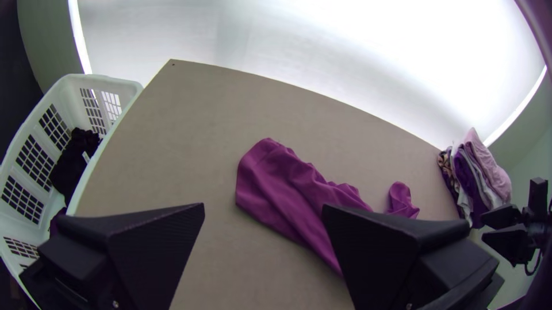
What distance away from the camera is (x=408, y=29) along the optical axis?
1.090ft

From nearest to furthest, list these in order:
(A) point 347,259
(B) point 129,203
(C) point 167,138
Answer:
(A) point 347,259 < (B) point 129,203 < (C) point 167,138

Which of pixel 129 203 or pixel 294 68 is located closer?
pixel 129 203

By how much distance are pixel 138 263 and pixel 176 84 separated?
426 mm

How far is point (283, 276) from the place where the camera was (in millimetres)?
244

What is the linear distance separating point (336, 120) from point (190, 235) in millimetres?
435

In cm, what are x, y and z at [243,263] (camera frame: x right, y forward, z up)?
(-2.5, 24.3, -14.3)

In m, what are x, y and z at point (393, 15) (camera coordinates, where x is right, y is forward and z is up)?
(0.332, 0.315, 0.363)

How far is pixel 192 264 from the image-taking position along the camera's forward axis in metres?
0.227

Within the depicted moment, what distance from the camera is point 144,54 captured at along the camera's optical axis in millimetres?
472

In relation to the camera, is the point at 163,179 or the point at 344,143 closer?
the point at 163,179

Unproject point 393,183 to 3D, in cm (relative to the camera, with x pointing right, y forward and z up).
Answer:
(29.3, 37.0, -5.7)

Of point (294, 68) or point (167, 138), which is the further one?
point (294, 68)

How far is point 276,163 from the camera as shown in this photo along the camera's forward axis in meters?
0.327

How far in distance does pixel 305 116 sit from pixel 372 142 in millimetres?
187

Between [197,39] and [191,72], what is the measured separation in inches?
4.78

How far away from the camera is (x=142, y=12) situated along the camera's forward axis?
0.353 meters

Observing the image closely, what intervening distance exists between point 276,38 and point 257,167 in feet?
1.157

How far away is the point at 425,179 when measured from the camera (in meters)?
0.428

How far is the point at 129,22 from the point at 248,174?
0.553m

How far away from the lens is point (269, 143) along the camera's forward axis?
0.344 m

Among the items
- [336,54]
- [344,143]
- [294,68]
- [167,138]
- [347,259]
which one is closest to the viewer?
[347,259]

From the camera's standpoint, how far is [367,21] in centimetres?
35.6
